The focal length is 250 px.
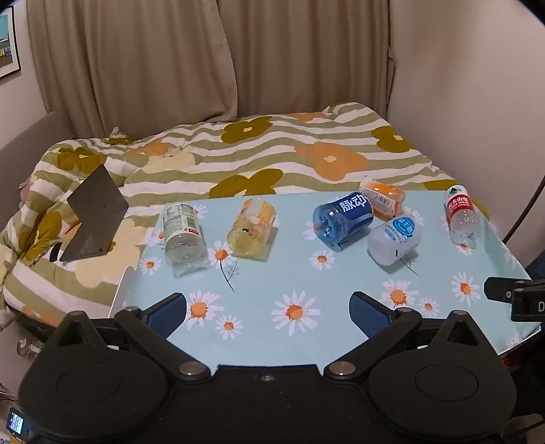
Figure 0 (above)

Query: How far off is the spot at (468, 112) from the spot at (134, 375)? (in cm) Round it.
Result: It comes to 121 cm.
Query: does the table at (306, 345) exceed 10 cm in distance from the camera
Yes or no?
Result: Yes
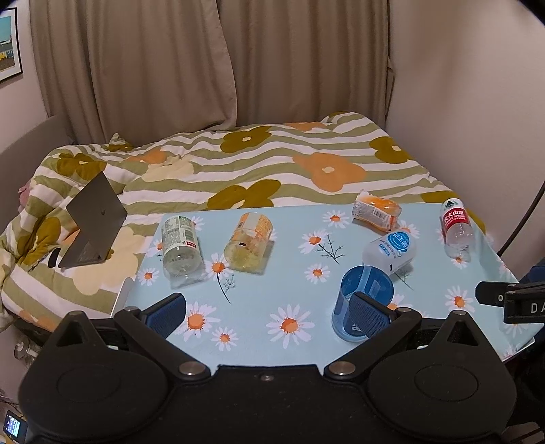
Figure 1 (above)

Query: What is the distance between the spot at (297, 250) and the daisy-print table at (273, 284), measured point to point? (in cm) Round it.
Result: The distance is about 8 cm.
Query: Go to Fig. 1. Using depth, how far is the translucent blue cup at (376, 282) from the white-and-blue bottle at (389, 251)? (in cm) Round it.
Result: Approximately 8 cm.
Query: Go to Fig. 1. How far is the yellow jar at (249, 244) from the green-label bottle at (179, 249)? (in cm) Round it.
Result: The distance is about 11 cm.
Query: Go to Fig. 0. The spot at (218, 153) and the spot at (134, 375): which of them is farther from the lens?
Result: Farther: the spot at (218, 153)
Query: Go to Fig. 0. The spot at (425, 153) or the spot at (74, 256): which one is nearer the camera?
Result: The spot at (74, 256) is closest.
